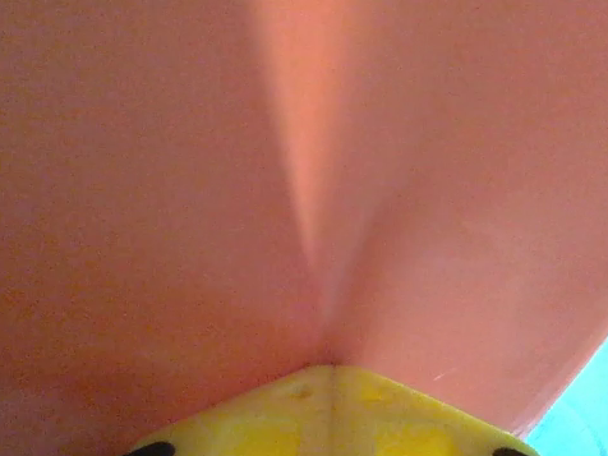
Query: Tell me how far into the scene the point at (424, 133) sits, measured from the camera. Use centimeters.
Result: The point at (424, 133) sits about 7.9 centimetres away.
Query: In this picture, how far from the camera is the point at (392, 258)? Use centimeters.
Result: Somewhere near 8.8 centimetres.
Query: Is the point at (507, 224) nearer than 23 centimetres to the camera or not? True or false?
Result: True.
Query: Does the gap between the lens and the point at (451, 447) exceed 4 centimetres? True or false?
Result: True.
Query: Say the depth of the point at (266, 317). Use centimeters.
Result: About 8.0 centimetres from the camera.
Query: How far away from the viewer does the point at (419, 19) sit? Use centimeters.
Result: Maybe 6.9 centimetres.
